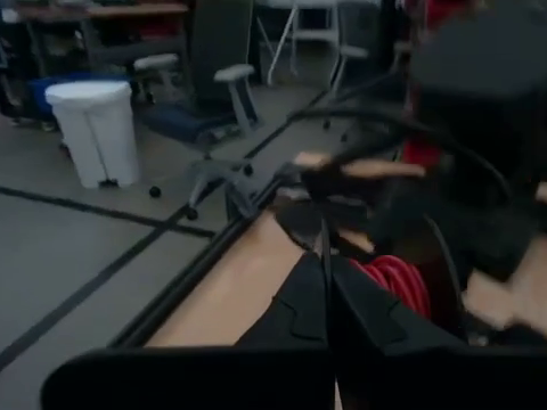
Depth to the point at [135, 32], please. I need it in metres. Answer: Roughly 3.515 m.
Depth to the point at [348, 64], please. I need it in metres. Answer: Roughly 2.828 m.
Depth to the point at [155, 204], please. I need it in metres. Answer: Roughly 2.203 m.
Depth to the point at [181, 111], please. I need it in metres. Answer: Roughly 2.095 m.
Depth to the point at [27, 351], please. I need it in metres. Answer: Roughly 1.336 m.
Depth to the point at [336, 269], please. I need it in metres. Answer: Roughly 0.091 m.
